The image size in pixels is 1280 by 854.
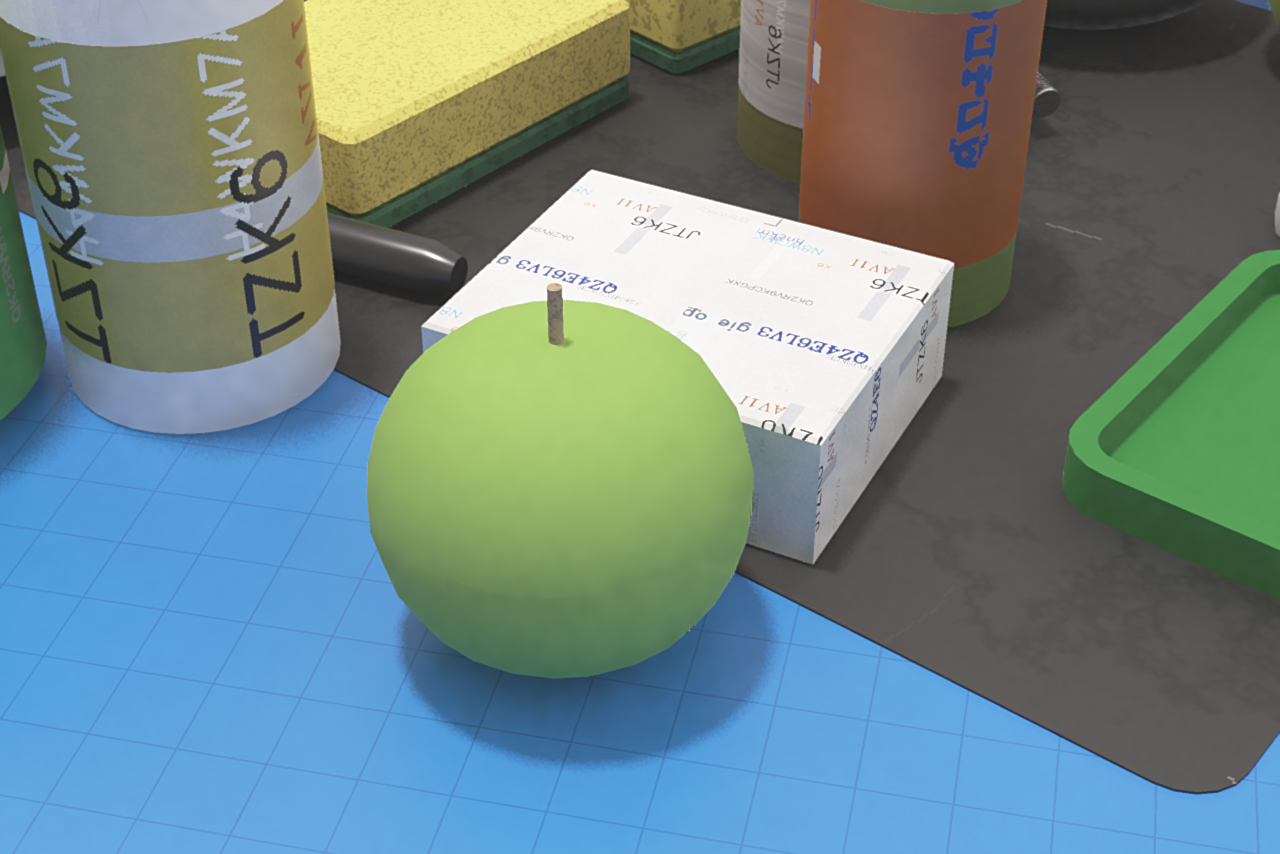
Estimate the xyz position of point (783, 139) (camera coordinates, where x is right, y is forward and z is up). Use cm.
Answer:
(3.4, 47.6, 6.9)

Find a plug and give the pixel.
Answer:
(394, 257)

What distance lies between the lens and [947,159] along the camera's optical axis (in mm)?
404

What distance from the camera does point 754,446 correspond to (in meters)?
0.356

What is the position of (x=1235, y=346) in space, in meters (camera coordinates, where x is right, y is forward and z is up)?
(0.125, 0.419, 0.017)

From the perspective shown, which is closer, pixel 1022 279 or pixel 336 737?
pixel 336 737

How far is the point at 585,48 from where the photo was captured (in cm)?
49.2

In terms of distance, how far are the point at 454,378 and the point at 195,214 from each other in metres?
0.082

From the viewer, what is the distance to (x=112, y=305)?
38.3 centimetres

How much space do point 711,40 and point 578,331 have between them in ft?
0.749

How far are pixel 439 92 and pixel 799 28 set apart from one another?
0.276 ft

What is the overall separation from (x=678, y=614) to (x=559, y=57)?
20.6cm

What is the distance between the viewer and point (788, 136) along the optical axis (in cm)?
47.5

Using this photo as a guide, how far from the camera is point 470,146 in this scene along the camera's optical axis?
1.552 feet

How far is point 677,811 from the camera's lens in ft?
1.045

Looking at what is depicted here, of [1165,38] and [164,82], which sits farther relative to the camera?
[1165,38]

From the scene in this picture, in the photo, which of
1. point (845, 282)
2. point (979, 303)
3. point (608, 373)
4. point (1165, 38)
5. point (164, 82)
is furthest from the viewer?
point (1165, 38)

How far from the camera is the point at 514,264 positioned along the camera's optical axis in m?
0.396
